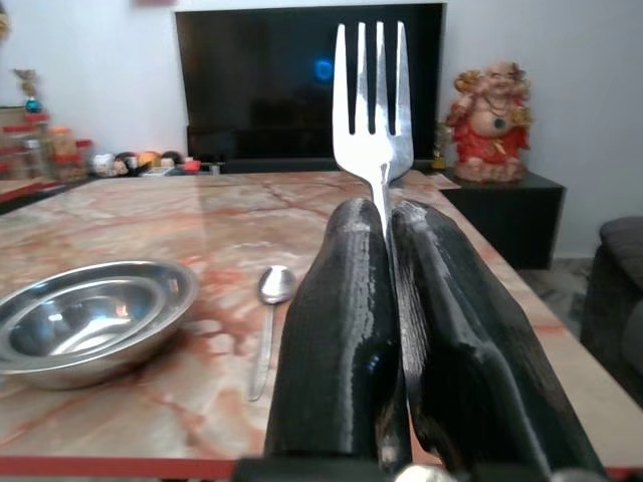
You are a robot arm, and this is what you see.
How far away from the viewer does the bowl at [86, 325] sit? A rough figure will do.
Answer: 328 mm
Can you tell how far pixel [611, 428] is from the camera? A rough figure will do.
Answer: 246 mm
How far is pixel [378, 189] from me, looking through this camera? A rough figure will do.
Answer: 110 mm
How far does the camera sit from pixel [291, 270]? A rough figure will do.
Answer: 463 mm
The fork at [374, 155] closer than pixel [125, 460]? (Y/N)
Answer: Y
